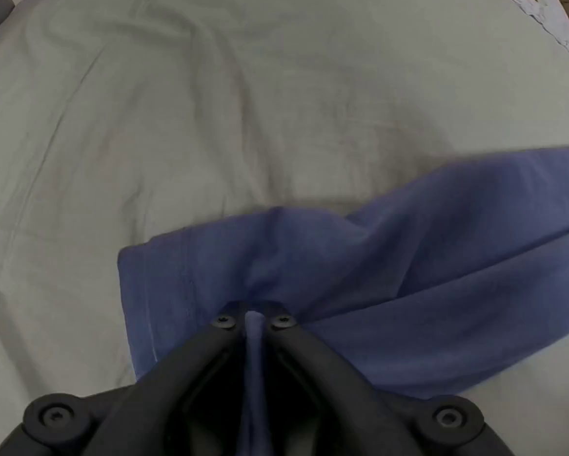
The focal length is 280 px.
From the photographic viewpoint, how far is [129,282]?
12.1 cm

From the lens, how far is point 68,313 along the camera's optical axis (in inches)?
4.46

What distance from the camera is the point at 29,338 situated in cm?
10.5

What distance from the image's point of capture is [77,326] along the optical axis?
0.112 meters

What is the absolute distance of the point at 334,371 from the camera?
70 millimetres

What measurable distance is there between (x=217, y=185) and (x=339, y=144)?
0.075m

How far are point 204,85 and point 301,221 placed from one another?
12.5 cm

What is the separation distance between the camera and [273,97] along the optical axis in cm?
17.1

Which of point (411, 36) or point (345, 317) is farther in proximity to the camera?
point (411, 36)

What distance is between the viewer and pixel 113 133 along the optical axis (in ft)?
0.514

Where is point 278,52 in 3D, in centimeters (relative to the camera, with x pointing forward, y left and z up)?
(19.0, 0.2, 13.8)

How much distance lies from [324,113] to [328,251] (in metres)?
0.093

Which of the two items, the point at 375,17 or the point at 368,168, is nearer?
the point at 368,168

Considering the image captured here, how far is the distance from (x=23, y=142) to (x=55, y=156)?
0.055 metres

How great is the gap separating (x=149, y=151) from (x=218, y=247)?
0.080m

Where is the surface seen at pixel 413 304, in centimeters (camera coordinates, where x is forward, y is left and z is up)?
(12.4, -6.2, -3.8)

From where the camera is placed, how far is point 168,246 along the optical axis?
0.128 metres

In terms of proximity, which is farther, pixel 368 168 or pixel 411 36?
pixel 411 36

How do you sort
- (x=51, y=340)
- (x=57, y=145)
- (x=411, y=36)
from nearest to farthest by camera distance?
1. (x=51, y=340)
2. (x=57, y=145)
3. (x=411, y=36)

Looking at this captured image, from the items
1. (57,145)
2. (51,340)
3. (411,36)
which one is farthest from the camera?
(411,36)

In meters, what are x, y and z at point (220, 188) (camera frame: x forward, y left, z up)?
(0.144, 0.034, 0.021)

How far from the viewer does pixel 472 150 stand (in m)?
0.162

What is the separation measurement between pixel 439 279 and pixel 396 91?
13.6 centimetres
